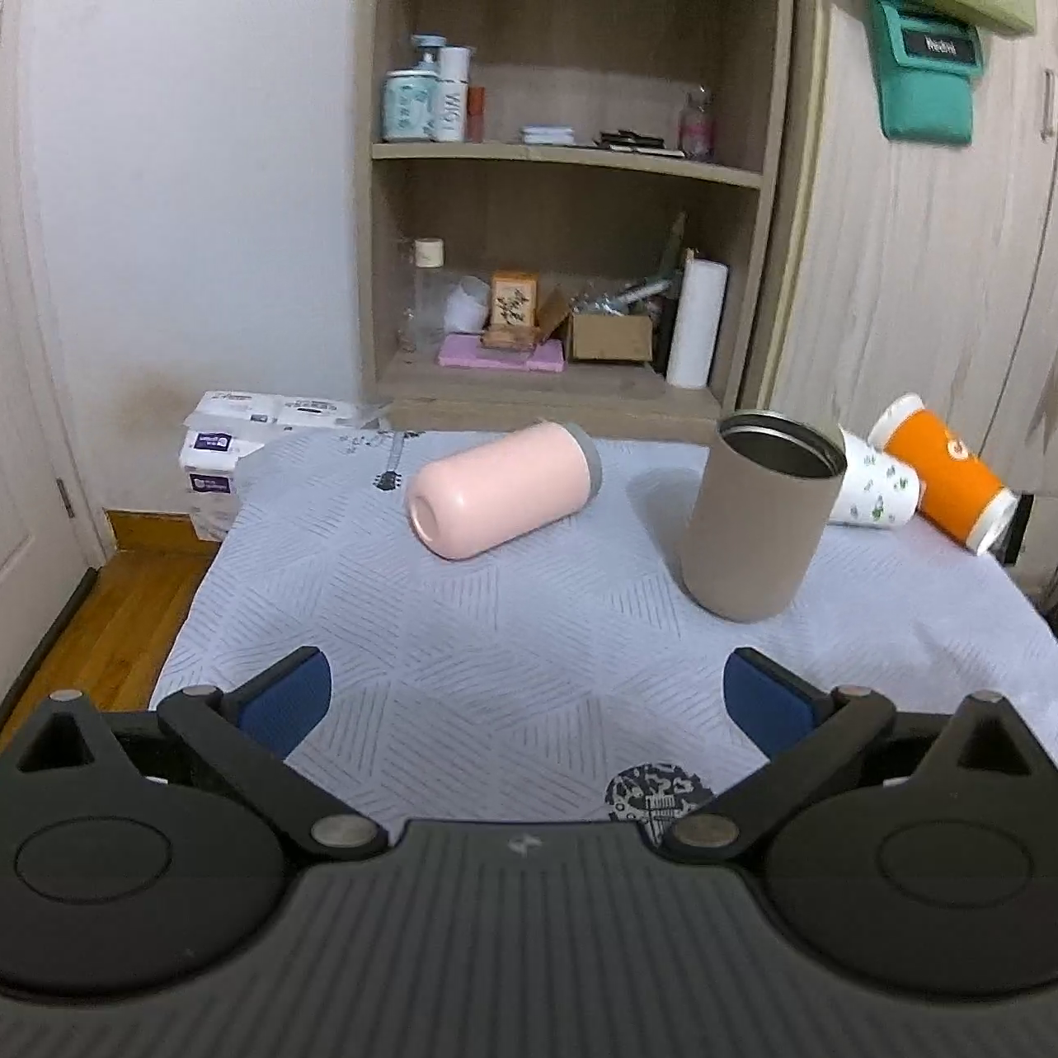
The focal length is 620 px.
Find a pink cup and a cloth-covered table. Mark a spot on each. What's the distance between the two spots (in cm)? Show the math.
Pink cup: at (501, 488), depth ≈ 35.3 cm
Cloth-covered table: at (513, 642), depth ≈ 31.3 cm
Offset in the image plane ≈ 8.1 cm
Depth offset = 35.3 - 31.3 = 4.0 cm
Distance = sqrt(offset in the image plane^2 + depth offset^2) = sqrt(8.1^2 + 4.0^2) = 9.0 cm
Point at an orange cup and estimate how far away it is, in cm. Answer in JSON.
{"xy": [941, 481], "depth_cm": 41.1}
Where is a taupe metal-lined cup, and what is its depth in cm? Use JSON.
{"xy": [756, 516], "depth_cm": 29.5}
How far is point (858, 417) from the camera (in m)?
0.703
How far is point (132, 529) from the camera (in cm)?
134.1
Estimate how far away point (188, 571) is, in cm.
135.2
